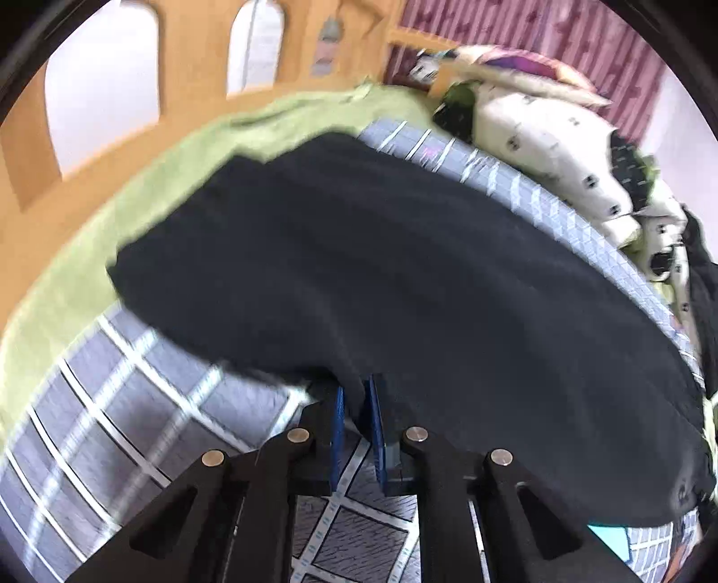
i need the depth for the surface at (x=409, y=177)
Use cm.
I'd estimate 27.0cm.
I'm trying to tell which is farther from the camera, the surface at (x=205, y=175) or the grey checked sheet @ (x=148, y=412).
That would be the surface at (x=205, y=175).
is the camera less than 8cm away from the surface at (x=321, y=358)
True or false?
false
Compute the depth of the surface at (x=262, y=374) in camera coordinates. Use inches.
I'd say 5.2in.
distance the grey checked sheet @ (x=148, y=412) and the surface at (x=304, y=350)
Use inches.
roughly 3.4in
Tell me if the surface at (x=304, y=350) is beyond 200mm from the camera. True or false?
false
